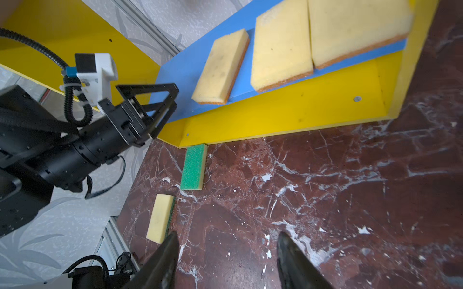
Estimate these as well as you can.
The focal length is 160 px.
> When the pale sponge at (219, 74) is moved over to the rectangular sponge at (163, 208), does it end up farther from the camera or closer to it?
Farther
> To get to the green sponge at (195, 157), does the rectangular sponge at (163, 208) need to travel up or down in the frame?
Up
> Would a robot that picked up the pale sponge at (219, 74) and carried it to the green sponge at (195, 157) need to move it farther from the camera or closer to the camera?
Farther
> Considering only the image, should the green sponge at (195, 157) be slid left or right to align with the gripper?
Right
